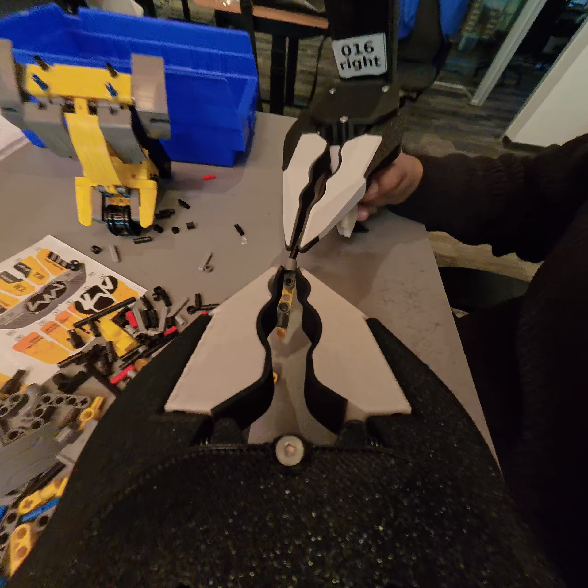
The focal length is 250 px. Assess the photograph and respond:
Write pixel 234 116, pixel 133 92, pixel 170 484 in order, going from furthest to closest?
pixel 234 116, pixel 133 92, pixel 170 484

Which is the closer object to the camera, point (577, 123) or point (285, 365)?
point (285, 365)

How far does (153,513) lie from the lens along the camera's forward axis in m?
0.043

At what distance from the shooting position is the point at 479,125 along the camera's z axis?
8.356 ft

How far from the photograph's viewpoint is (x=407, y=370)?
0.245ft

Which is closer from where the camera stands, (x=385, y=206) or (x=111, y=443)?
(x=111, y=443)

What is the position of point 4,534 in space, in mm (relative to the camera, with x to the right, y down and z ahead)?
(-150, 125, 129)

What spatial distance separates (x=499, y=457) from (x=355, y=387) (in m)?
0.198

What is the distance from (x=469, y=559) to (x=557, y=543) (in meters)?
0.193

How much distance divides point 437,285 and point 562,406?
0.136 metres

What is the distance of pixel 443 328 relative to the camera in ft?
0.775

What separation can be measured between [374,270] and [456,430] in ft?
0.733

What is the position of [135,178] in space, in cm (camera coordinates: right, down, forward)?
(-15.6, -11.3, 24.3)

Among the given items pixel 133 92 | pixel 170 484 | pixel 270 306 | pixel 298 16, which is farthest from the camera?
pixel 298 16

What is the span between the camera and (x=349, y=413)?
66mm

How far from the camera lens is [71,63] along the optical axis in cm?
24.9

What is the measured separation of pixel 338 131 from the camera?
0.199 m

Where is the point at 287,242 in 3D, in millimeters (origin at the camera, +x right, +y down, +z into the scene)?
(-4, -35, 169)

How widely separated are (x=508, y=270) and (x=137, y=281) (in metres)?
1.749

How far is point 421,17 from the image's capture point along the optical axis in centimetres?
150.4

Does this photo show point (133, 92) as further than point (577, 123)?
No

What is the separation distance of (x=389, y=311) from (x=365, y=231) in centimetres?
11.3

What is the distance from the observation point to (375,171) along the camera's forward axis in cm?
17.1
